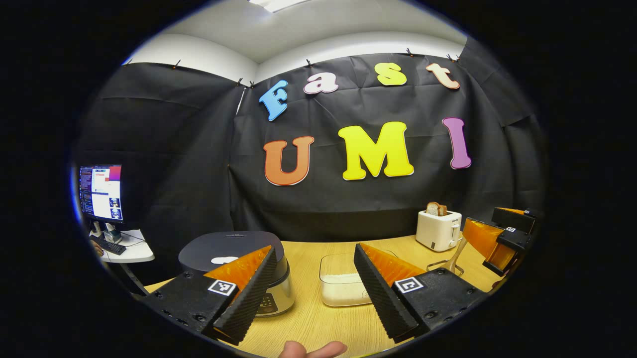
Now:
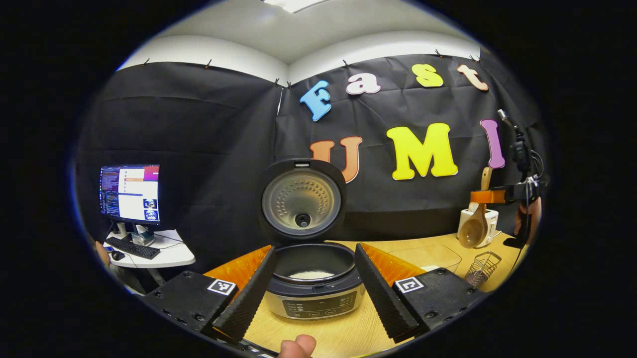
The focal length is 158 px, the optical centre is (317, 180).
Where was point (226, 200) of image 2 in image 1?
[183, 201]
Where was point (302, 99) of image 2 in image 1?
[261, 99]
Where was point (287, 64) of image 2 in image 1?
[257, 63]
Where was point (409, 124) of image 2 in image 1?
[362, 123]
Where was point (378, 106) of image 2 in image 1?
[333, 105]
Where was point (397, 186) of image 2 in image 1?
[348, 186]
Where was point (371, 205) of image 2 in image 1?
[321, 206]
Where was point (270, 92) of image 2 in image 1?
[231, 92]
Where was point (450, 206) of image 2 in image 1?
[405, 207]
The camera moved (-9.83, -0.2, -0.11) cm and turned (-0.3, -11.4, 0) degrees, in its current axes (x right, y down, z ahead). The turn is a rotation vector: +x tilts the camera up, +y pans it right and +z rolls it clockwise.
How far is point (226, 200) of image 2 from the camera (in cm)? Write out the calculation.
Same point in image 1: (183, 201)
Lens distortion: too large to triangulate
Depth ~ 78.5 cm
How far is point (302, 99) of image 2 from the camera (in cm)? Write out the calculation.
Same point in image 1: (261, 99)
Lens distortion: too large to triangulate
Depth ~ 100.9 cm
